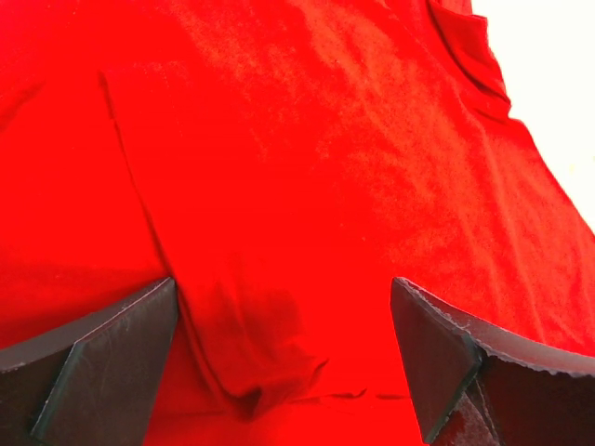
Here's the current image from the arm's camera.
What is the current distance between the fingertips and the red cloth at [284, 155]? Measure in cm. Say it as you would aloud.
seven centimetres

